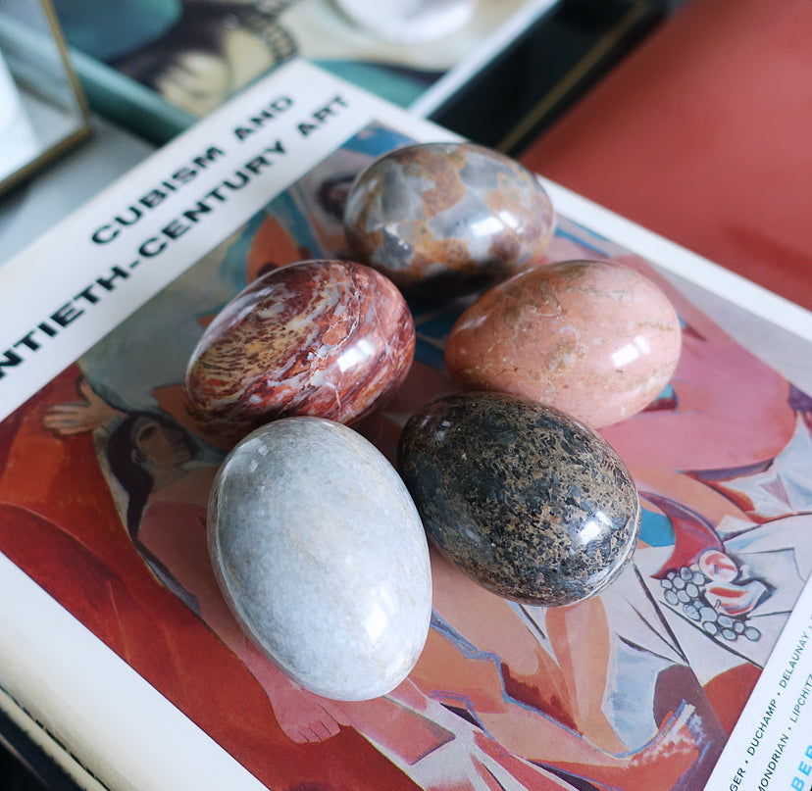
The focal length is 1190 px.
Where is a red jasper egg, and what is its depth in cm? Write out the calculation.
Pixel: (301, 349)
Edge pixels: (187, 394), (405, 306)
Apparent size = sqrt((405 - 187)**2 + (394 - 306)**2) = 235 px
Physical size ~ 6.3 cm
Depth = focal length * physical size / apparent size = 1190 * 6.3 / 235 = 31.9 cm
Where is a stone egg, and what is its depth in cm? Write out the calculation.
Pixel: (322, 557)
Edge pixels: (269, 423), (379, 694)
Apparent size = sqrt((379 - 269)**2 + (694 - 423)**2) = 292 px
Physical size ~ 7.1 cm
Depth = focal length * physical size / apparent size = 1190 * 7.1 / 292 = 28.9 cm
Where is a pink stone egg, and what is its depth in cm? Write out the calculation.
Pixel: (571, 339)
Edge pixels: (447, 339), (681, 341)
Apparent size = sqrt((681 - 447)**2 + (341 - 339)**2) = 234 px
Physical size ~ 6.4 cm
Depth = focal length * physical size / apparent size = 1190 * 6.4 / 234 = 32.5 cm
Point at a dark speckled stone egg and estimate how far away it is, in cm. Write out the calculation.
Pixel: (520, 496)
Edge pixels: (408, 421), (624, 565)
Apparent size = sqrt((624 - 408)**2 + (565 - 421)**2) = 260 px
Physical size ~ 6.6 cm
Depth = focal length * physical size / apparent size = 1190 * 6.6 / 260 = 30.2 cm
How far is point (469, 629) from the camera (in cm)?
32.2
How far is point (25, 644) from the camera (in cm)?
31.3
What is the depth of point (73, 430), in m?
0.348
